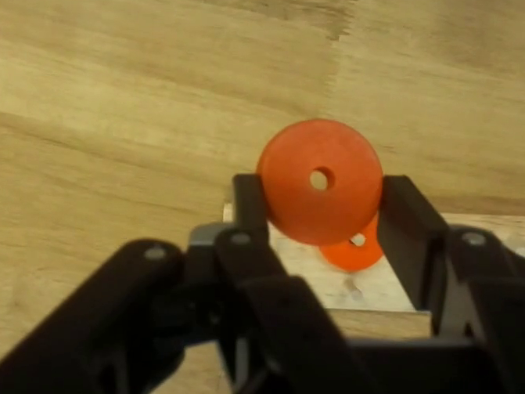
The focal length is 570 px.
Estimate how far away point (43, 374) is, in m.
0.086
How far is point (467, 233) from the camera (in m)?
0.128
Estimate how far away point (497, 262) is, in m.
0.117
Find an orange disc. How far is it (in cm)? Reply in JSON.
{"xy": [320, 214], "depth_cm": 16.2}
